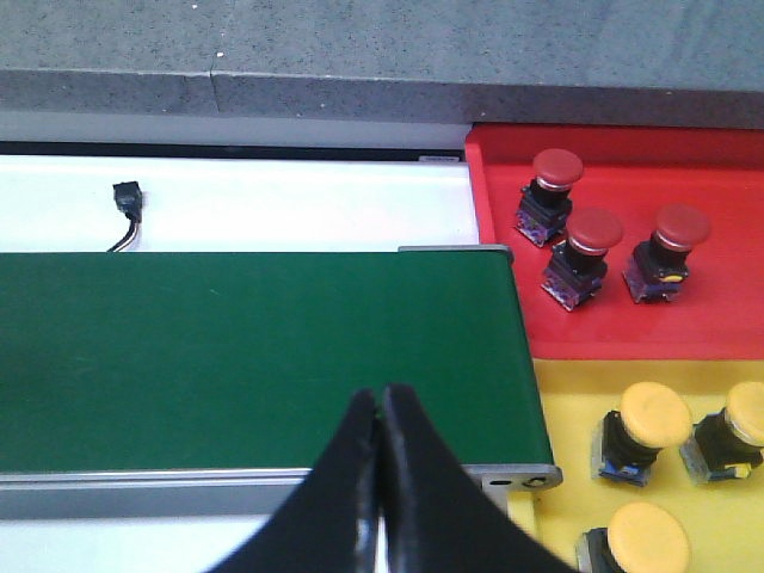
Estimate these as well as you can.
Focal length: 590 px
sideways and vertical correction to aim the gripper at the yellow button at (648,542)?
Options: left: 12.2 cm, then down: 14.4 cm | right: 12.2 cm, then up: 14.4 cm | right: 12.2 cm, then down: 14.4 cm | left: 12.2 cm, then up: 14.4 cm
right: 12.2 cm, then down: 14.4 cm
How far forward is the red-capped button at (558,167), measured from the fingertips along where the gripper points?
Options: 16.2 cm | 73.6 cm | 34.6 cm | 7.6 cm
34.6 cm
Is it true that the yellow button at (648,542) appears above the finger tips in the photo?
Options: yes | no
no
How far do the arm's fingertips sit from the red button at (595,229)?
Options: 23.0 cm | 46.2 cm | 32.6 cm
32.6 cm
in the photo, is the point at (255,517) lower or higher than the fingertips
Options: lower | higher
lower
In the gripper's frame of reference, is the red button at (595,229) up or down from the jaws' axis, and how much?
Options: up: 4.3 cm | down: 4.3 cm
down: 4.3 cm
